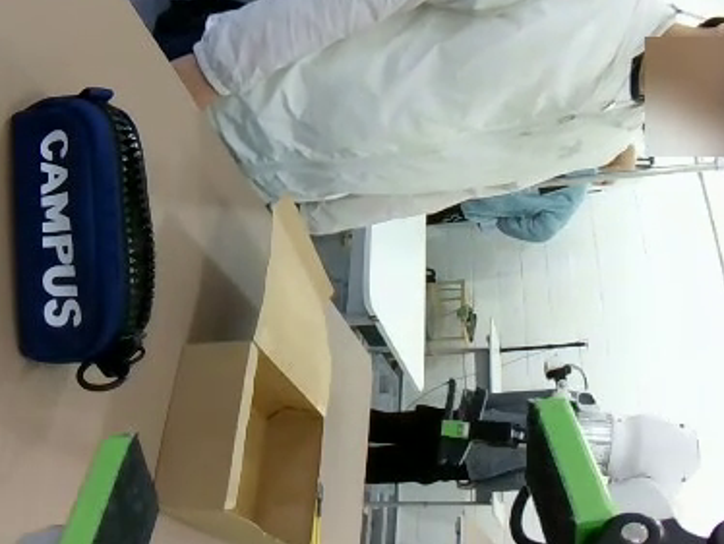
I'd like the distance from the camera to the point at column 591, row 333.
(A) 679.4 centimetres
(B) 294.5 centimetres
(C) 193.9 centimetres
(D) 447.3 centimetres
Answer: D
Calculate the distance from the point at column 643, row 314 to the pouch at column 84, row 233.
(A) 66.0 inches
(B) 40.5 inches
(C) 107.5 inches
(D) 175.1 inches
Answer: D
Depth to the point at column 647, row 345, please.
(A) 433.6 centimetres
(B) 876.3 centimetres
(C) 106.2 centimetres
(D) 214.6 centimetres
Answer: A
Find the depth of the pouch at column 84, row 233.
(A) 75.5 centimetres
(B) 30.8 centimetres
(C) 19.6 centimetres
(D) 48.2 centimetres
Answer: D
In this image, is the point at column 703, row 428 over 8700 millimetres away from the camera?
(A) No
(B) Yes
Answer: A
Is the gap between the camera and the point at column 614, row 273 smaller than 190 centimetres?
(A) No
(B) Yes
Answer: A
